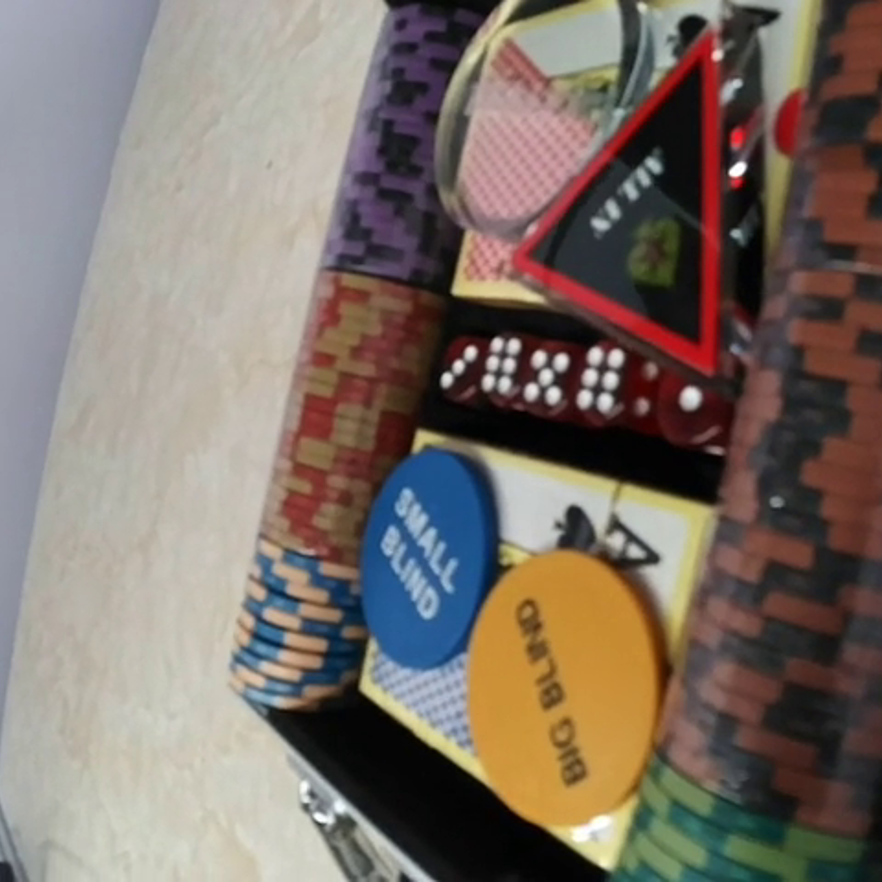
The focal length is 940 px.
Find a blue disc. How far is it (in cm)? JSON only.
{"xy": [430, 541], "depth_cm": 19.8}
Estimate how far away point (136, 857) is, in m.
0.390
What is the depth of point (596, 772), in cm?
15.0
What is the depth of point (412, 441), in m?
0.226
